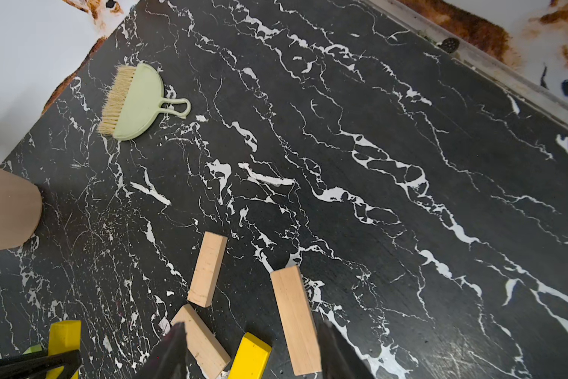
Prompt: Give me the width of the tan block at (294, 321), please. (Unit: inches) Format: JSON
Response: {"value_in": 1.2}

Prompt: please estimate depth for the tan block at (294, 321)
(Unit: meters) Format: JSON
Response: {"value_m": 0.246}

